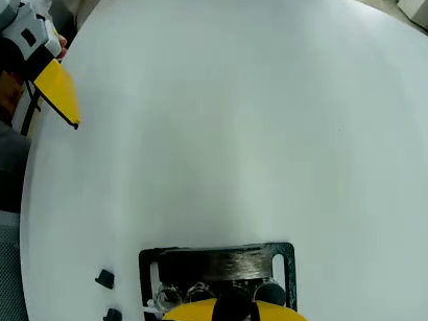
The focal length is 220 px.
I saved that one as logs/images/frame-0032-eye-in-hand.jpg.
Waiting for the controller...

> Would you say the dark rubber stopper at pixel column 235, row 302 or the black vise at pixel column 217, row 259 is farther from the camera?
Probably the black vise.
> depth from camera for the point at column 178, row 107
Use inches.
9.3 inches or so.
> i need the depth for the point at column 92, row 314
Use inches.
I'd say 6.3 inches.
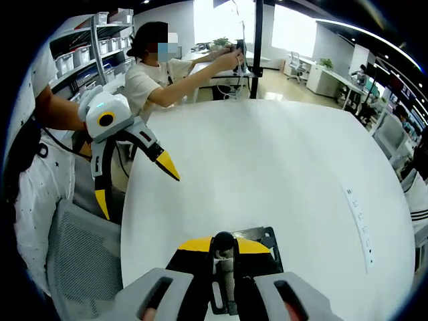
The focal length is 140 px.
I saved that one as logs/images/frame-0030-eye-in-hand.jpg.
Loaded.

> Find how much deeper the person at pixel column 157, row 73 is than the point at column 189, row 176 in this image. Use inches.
I'd say 9.5 inches.
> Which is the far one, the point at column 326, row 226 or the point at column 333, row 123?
The point at column 333, row 123.
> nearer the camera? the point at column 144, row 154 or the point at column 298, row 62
The point at column 144, row 154 is closest.
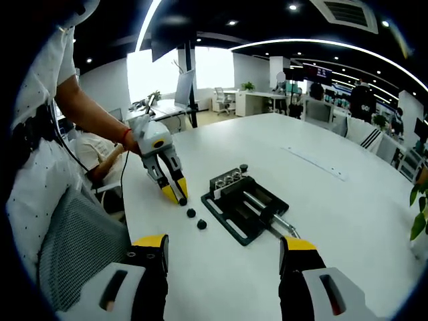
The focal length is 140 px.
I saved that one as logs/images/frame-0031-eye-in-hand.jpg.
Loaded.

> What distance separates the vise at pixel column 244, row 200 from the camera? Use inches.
About 11.1 inches from the camera.
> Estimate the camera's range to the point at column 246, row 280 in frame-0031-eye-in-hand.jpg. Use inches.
Maybe 6.7 inches.
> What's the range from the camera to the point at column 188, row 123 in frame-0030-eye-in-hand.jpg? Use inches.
Close to 17.7 inches.
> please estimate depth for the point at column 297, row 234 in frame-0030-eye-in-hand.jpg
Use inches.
9.5 inches.
